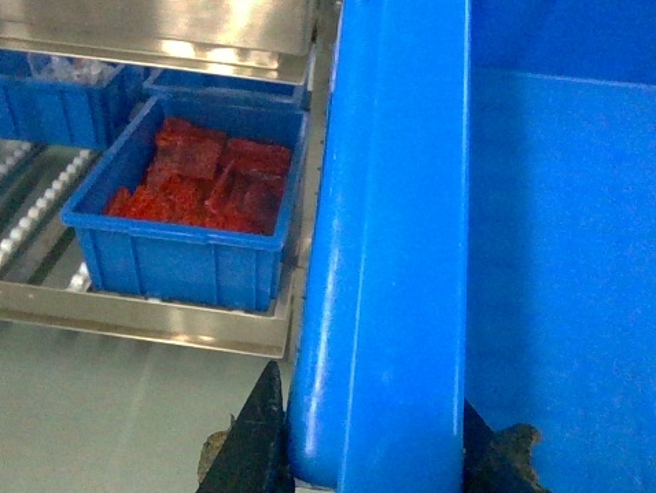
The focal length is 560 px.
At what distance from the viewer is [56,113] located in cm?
118.1

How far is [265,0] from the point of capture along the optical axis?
0.54 meters

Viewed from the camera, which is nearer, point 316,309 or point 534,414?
point 316,309

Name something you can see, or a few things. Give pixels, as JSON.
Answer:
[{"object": "smaller blue bin", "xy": [191, 224]}]

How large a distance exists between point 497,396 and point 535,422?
0.02 metres

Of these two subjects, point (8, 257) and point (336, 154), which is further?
point (8, 257)

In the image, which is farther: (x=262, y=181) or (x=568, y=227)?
(x=262, y=181)

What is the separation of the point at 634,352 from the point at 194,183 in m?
0.91

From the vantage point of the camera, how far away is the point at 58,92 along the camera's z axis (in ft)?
3.78

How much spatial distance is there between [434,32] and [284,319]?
82.3 centimetres

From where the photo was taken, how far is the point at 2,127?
1.21 m

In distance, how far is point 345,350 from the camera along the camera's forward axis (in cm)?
7.6

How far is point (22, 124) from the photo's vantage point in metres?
1.20

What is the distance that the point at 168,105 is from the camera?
1140mm

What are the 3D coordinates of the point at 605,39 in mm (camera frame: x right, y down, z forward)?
(133, -99, 270)

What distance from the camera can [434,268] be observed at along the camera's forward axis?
0.257 feet

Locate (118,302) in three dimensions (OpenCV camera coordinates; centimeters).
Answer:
(-34.2, 9.2, 88.4)

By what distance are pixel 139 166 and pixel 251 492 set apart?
106.5 centimetres
